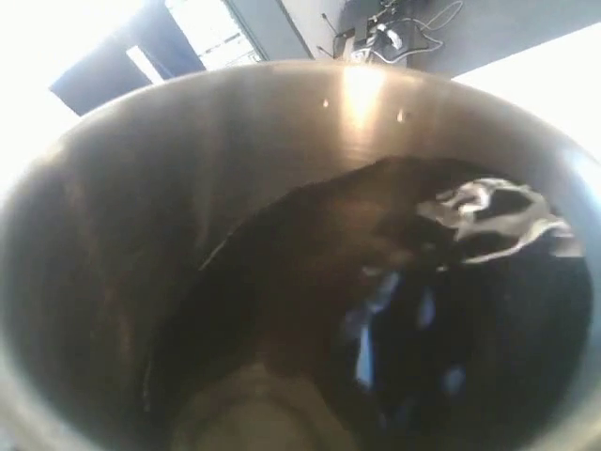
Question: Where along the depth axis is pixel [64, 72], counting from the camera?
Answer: 101.0 cm.

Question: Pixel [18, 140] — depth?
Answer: 48.6 cm.

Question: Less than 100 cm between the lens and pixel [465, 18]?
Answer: No.

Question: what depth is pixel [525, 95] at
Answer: 44.4 cm.

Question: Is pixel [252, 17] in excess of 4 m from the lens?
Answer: No.

